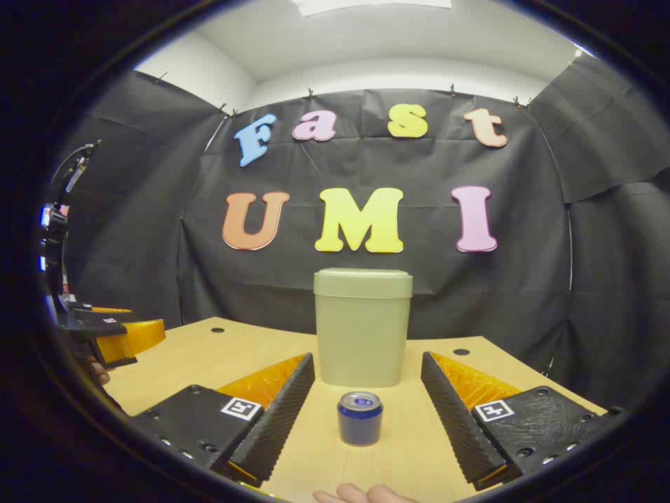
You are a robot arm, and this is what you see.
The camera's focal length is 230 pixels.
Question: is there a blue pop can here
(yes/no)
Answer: yes

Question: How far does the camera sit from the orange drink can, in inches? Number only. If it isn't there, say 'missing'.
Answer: missing

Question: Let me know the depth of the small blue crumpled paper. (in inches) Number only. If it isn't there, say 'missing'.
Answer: missing

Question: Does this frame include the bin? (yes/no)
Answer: yes

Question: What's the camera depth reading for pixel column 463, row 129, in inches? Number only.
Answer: 31.3

